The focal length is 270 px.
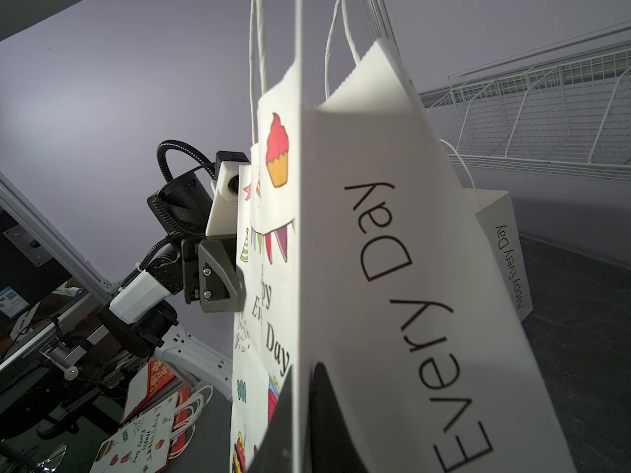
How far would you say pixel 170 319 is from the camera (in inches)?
19.36

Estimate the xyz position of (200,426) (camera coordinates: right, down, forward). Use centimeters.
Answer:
(-31.4, 48.2, 72.0)

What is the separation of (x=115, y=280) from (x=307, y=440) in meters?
0.86

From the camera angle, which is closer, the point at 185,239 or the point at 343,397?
the point at 343,397

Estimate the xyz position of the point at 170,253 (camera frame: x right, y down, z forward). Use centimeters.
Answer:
(-18.6, 2.0, 33.1)

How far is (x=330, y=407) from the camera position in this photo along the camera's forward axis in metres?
0.07

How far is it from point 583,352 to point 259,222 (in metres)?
0.62

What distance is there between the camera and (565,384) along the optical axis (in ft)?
1.50

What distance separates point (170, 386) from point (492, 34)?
1263mm

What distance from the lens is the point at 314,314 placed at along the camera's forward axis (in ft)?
0.34

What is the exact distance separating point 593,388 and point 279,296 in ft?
1.90

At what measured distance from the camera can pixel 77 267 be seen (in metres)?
0.66

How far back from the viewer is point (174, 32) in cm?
60.2

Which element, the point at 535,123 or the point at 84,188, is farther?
the point at 84,188

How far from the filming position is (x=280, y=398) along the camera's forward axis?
77 mm

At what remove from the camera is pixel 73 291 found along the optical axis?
2.460ft

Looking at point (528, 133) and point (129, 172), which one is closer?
point (528, 133)

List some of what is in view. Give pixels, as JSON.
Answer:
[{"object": "bag", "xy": [395, 246]}]
